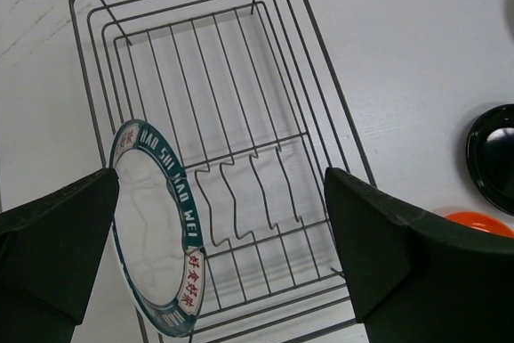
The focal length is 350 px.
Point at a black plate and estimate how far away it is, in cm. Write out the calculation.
Location: (491, 136)
Endpoints: (489, 110), (489, 200)
Size in pixels = 200 - 110 = 90 px
True size: about 11.8 cm
Depth = focal length * true size / size in pixels = 350 * 11.8 / 90 = 45.9 cm
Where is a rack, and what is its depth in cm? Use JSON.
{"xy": [203, 45], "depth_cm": 48.0}
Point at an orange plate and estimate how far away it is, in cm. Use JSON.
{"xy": [483, 219], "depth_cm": 43.0}
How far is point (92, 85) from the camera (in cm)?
46.5
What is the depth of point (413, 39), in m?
0.492
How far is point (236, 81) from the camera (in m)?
0.471
